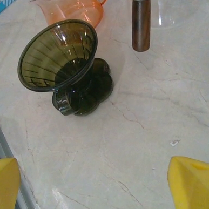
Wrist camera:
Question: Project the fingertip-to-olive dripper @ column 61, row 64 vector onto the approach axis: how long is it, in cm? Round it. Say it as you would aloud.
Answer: Twenty-two centimetres

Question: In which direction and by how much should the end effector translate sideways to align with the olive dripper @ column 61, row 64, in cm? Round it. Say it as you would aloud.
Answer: Left by four centimetres

